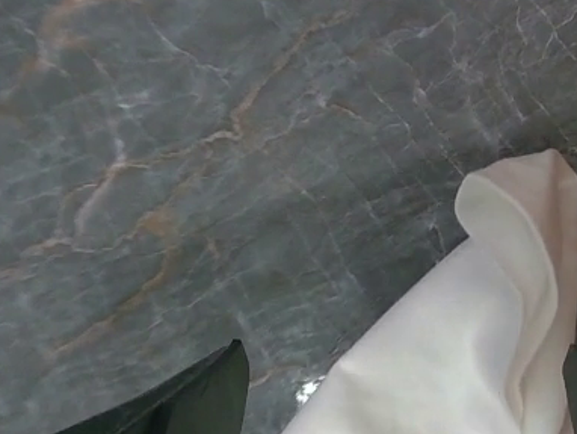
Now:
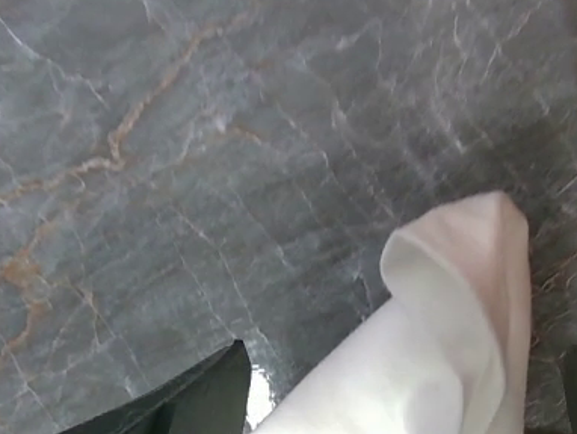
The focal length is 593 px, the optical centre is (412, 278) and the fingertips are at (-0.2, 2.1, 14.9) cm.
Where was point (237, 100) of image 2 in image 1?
[336, 81]
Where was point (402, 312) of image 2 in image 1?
[472, 247]
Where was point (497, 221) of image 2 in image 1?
[553, 171]
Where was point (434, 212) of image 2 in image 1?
[499, 162]
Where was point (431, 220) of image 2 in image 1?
[497, 167]
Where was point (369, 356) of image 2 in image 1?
[442, 289]
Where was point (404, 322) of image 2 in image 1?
[473, 257]
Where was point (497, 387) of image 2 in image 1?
[551, 307]
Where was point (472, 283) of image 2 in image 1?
[532, 216]
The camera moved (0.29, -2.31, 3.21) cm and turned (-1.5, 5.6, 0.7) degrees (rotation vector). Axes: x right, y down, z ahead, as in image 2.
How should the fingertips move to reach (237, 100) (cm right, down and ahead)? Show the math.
In image 1: (336, 81)
Lens distortion: small
With the camera's turn undone = (336, 81) rotated by (1.5, -5.6, -0.7) degrees = (273, 61)
Parallax in y = 61 − 100 = -39 px
Pixels from centre = 61 − 278 = -217 px
Depth = (focal length × move down − pixels from centre × move ahead) / parallax = (593 × (-2.31) − (-217) × 3.21) / (-39) = (-1369.83 − (-696.57)) / (-39) = -673.26 / (-39) = 17.3 cm
Right of the camera = (x − centre x) × depth / focal length = (237 − 412) × 17.3 / 593 = -5.1 cm
Down from the camera = (y − centre y) × depth / focal length = (100 − 278) × 17.3 / 593 = -5.2 cm
Offset = (right, down, depth) − fingertips = (-5.1, -5.2, 17.3) − (-0.2, 2.1, 14.9) = (-4.9, -7.3, 2.4) cm
Between the fingers? no
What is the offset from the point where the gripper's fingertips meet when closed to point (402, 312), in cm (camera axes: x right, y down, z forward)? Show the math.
In image 1: (472, 247)
Lens distortion: small
With the camera's turn undone = (472, 247) rotated by (1.5, -5.6, -0.7) degrees = (413, 231)
Parallax in y = 231 − 312 = -81 px
Pixels from centre = 231 − 278 = -47 px
Depth = (focal length × move down − pixels from centre × move ahead) / parallax = (593 × (-2.31) − (-47) × 3.21) / (-81) = (-1369.83 − (-150.87)) / (-81) = -1218.96 / (-81) = 15.0 cm
Right of the camera = (x − centre x) × depth / focal length = (402 − 412) × 15.0 / 593 = -0.3 cm
Down from the camera = (y − centre y) × depth / focal length = (312 − 278) × 15.0 / 593 = 0.9 cm
Offset = (right, down, depth) − fingertips = (-0.3, 0.9, 15.0) − (-0.2, 2.1, 14.9) = (-0.1, -1.2, 0.1) cm
Between the fingers? maybe
